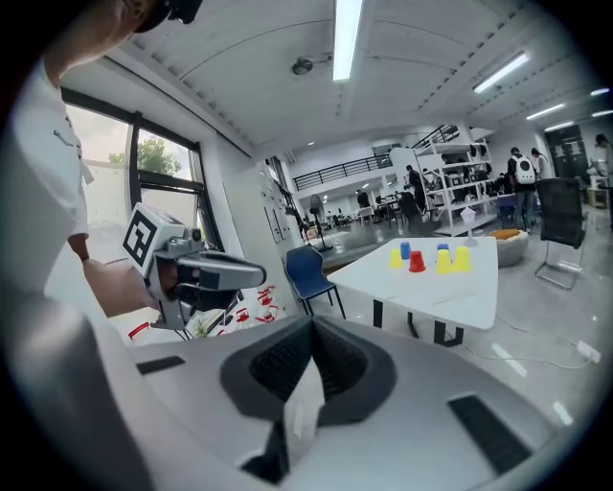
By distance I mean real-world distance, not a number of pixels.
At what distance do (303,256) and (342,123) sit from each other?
2.749 metres

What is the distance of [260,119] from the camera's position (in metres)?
1.864

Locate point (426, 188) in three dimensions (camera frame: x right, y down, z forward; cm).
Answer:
(246.2, -118.1, 249.8)

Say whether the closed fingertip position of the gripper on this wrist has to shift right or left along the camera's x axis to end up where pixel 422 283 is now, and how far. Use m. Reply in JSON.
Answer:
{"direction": "right", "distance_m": 0.409}

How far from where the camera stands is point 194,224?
155.4 centimetres

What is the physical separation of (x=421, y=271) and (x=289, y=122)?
298.8 centimetres

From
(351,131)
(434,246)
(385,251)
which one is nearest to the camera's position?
(434,246)

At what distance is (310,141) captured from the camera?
252.8 cm

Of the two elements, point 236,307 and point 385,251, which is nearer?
point 385,251

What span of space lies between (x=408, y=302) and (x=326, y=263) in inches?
96.24

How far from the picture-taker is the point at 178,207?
1.290 metres

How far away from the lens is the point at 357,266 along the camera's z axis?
797mm

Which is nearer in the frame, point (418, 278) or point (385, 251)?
point (418, 278)

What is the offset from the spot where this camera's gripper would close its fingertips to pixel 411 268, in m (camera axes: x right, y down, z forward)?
(0.431, 0.050, 0.433)

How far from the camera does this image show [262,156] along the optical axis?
2.658 metres

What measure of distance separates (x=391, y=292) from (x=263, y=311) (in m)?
1.068

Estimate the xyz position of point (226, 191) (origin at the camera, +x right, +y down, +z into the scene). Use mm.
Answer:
(-1030, -636, 1554)

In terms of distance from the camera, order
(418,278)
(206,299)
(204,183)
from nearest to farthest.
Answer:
(206,299) < (418,278) < (204,183)

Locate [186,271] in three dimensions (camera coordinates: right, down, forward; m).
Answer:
(-0.159, 0.036, 0.149)

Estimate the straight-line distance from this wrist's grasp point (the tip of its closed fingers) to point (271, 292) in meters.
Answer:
1.600

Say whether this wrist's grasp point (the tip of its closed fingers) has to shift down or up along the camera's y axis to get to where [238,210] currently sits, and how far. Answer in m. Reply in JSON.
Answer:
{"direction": "up", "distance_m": 0.445}

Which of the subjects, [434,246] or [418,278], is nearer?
[418,278]

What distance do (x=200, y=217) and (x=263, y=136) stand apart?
1978 mm

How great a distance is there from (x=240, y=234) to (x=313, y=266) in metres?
0.951

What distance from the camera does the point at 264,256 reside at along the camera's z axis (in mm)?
1635

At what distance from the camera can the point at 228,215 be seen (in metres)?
1.589

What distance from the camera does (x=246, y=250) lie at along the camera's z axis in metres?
1.648
